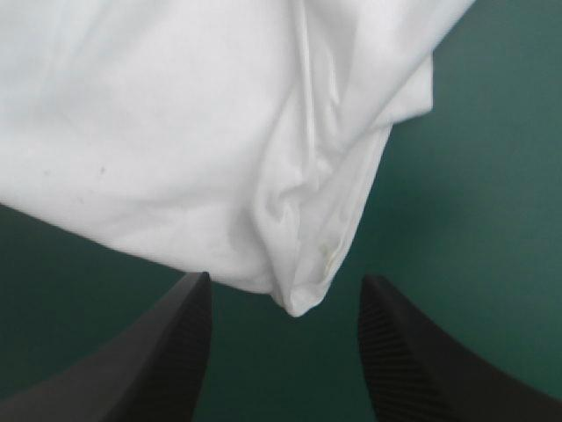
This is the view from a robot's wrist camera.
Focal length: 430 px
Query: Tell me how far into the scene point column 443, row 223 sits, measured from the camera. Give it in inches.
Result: 7.1in
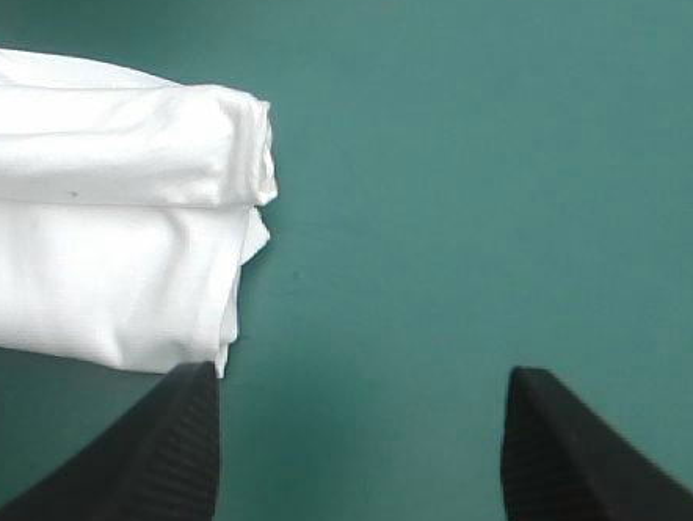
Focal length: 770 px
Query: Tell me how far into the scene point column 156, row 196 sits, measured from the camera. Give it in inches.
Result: 14.4in
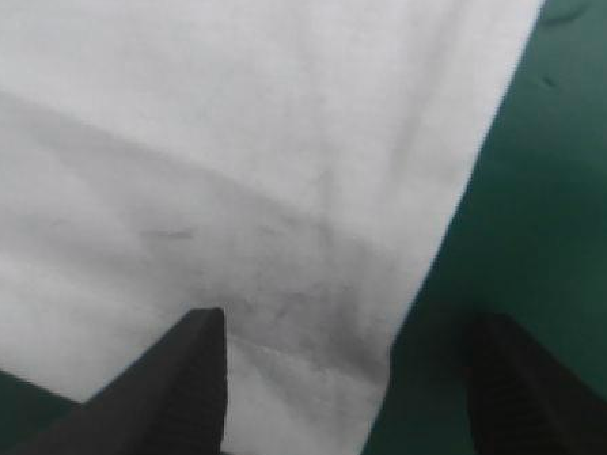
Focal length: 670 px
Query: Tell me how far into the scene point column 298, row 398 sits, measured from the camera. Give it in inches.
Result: 5.2in
